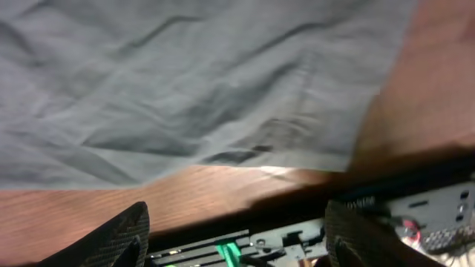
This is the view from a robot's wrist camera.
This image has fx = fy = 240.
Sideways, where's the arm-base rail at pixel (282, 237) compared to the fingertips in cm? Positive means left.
-4.6
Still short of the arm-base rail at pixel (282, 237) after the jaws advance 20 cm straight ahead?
no
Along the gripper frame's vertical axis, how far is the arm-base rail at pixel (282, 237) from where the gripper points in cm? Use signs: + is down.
12.0
